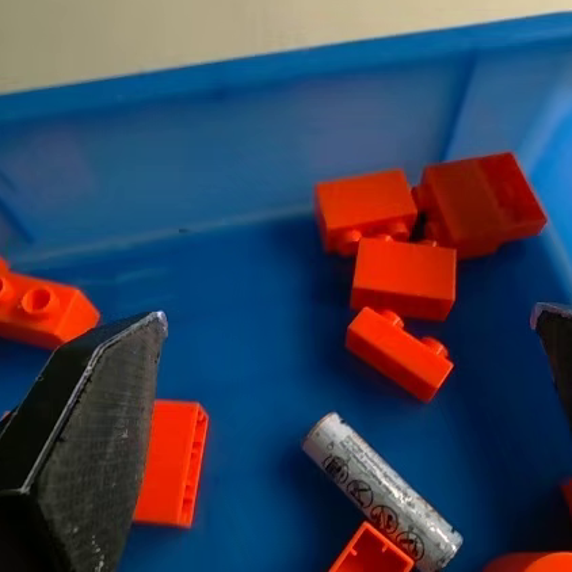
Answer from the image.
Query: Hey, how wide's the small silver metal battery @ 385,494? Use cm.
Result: The small silver metal battery @ 385,494: about 1.4 cm.
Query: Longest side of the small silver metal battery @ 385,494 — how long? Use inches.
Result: Roughly 1.9 in at its longest.
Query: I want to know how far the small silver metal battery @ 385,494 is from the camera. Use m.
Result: The small silver metal battery @ 385,494 sits about 0.140 m away.
